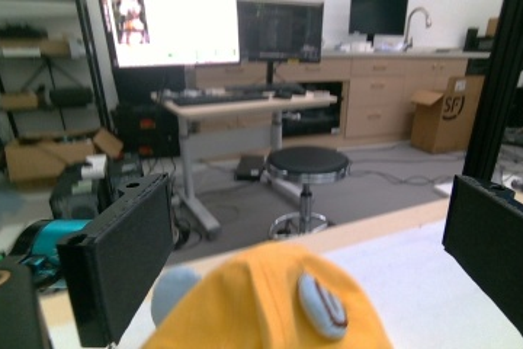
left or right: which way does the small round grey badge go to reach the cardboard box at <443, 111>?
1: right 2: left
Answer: 1
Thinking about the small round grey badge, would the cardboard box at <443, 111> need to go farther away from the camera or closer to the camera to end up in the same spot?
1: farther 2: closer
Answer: 2
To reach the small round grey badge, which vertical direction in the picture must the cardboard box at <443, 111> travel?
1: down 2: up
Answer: 1
